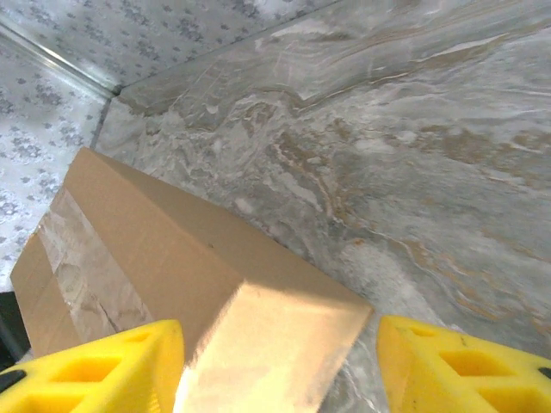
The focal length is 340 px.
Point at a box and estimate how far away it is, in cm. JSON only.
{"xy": [126, 251], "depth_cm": 19.6}
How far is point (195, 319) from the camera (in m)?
0.147
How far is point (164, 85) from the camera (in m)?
0.597
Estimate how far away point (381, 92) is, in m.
0.332
